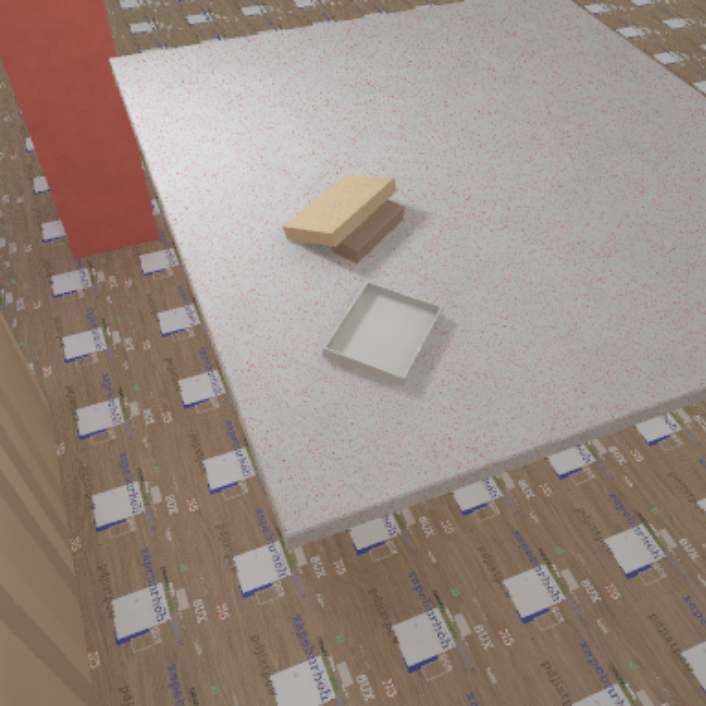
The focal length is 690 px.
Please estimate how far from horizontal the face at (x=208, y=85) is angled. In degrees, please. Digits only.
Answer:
0
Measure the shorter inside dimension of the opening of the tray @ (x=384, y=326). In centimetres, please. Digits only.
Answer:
8.8
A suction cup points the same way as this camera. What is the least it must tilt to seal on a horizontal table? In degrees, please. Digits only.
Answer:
40
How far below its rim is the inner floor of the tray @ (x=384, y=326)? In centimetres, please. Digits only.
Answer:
1.2
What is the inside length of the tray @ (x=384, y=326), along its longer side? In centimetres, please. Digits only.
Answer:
10.9
